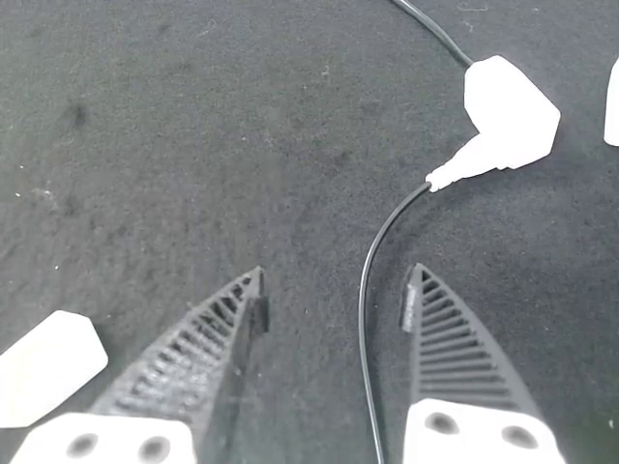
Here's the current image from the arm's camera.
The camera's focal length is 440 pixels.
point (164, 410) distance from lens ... 8.2 cm
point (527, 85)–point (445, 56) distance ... 5.8 cm
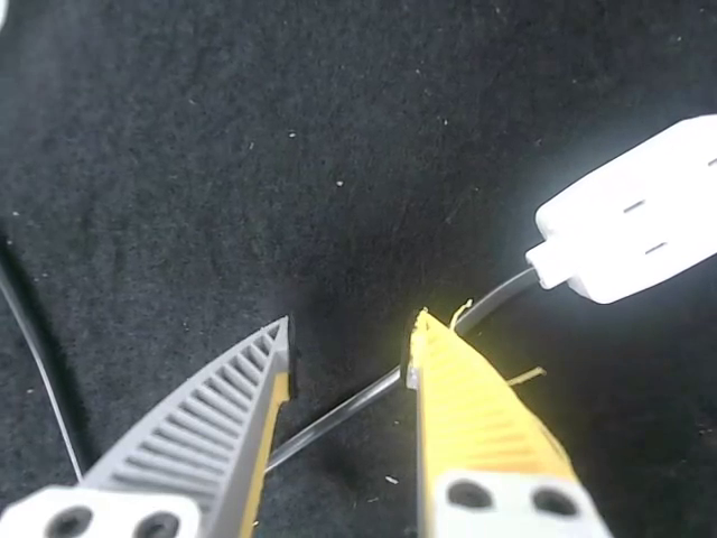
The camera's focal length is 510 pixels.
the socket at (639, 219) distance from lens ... 12.3 cm
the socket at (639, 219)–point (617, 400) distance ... 5.5 cm
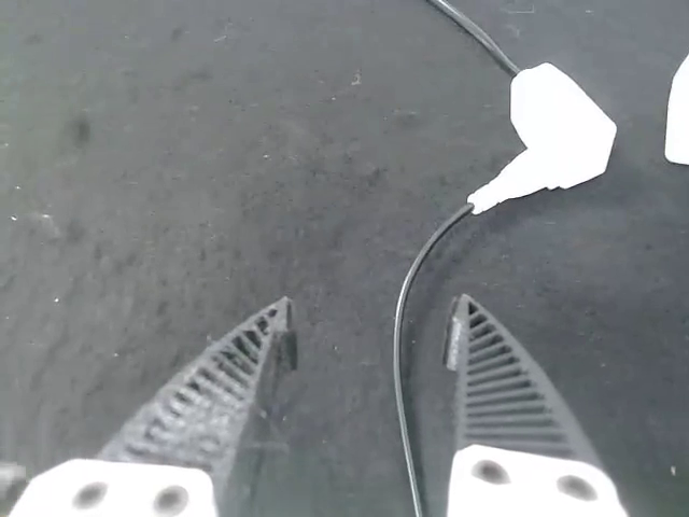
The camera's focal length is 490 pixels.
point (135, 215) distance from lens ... 24.6 cm
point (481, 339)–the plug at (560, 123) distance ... 12.2 cm
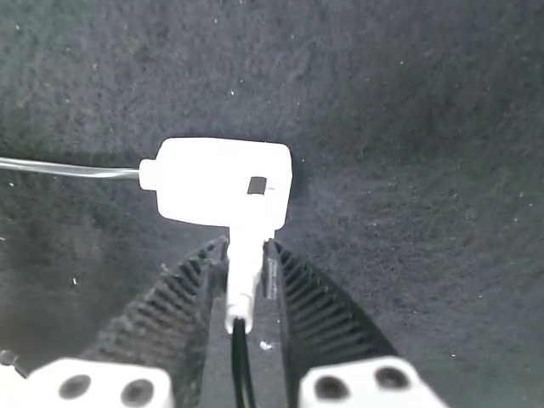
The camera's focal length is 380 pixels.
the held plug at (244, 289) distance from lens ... 11.5 cm
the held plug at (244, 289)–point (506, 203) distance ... 11.4 cm
